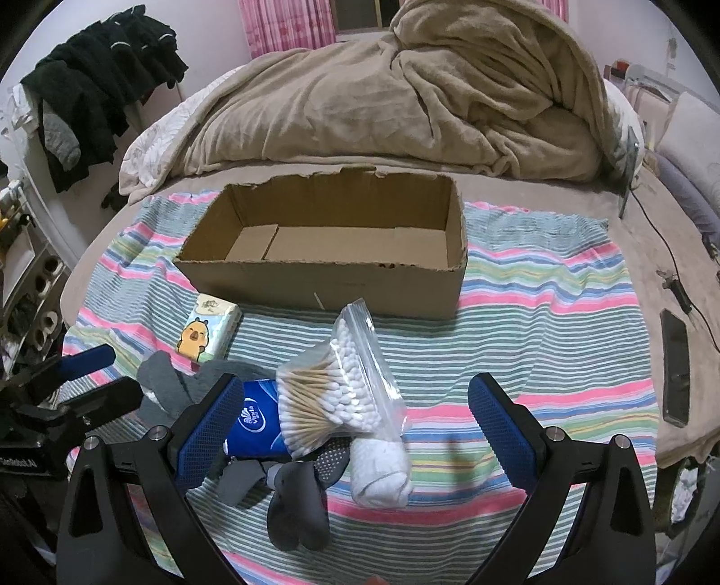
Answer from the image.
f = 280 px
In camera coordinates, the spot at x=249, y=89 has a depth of 52 cm.
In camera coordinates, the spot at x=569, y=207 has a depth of 37 cm.
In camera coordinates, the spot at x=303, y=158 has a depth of 49 cm.
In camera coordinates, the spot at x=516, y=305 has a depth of 21 cm.
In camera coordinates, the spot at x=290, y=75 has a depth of 50 cm.
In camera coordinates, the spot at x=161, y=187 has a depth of 57 cm.
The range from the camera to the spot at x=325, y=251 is 29 cm.
